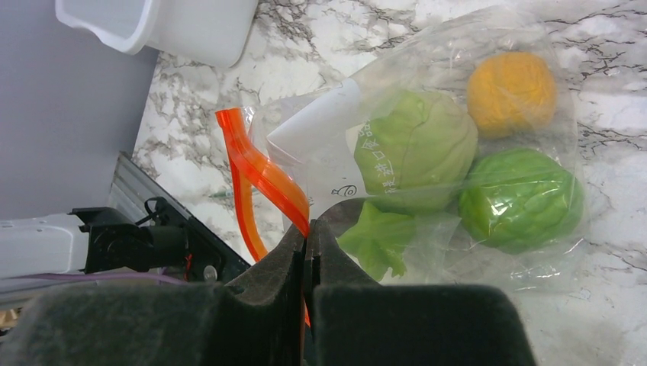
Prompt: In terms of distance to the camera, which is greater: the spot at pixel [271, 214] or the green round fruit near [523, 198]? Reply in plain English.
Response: The spot at pixel [271, 214] lies farther out.

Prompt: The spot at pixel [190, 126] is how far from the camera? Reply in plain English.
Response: About 53.0cm.

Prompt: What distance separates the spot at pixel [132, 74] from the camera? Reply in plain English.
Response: That's 62.5cm.

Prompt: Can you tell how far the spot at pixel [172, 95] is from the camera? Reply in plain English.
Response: 56.6cm.

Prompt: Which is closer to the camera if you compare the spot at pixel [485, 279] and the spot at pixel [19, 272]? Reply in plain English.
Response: The spot at pixel [485, 279].

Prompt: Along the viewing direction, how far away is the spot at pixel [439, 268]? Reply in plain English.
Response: The camera is 27.2cm from the spot at pixel [439, 268].

